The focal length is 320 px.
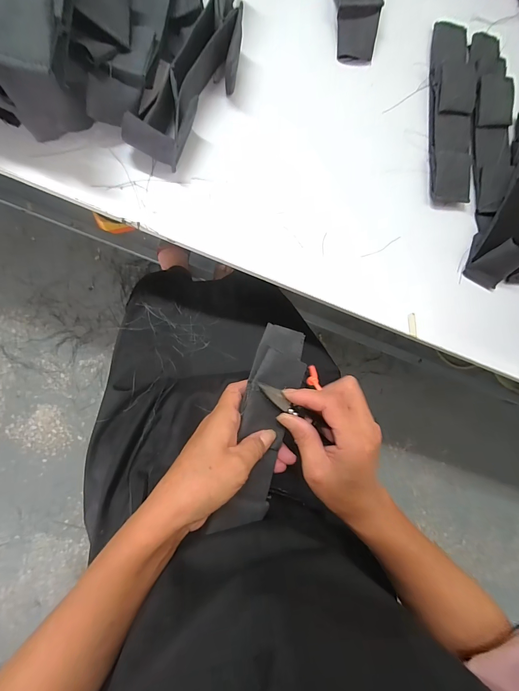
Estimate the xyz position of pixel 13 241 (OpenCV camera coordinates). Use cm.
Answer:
(-77.6, -32.8, 99.7)

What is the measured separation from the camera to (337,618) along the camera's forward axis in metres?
0.17

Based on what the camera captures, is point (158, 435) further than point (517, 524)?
No

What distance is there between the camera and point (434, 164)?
1.183ft

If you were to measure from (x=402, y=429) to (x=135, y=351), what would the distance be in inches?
43.51

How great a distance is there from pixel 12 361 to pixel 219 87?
1075 millimetres

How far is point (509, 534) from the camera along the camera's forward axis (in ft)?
4.28

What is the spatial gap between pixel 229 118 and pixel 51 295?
37.58 inches

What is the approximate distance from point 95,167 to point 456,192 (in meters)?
0.40

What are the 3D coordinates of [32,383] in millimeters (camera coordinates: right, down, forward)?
(-751, 125, 1043)

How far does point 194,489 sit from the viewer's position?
21.3cm

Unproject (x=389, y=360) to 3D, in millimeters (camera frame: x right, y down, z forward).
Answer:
(485, 56, 1178)

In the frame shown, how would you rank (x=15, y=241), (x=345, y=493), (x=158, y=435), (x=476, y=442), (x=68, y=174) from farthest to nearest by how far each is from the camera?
(x=476, y=442)
(x=15, y=241)
(x=158, y=435)
(x=68, y=174)
(x=345, y=493)

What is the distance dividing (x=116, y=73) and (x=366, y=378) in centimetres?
112.5

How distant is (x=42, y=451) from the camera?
1.05 m

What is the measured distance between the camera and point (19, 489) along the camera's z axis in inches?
41.39

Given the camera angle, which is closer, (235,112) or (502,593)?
(235,112)

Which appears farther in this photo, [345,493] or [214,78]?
[214,78]

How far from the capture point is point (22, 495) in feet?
3.45

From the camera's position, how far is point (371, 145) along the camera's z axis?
0.36 metres

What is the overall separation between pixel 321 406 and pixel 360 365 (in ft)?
3.29

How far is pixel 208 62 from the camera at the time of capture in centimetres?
29.4

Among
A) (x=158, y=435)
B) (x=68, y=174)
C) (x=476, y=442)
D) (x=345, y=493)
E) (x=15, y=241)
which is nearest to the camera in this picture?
(x=345, y=493)
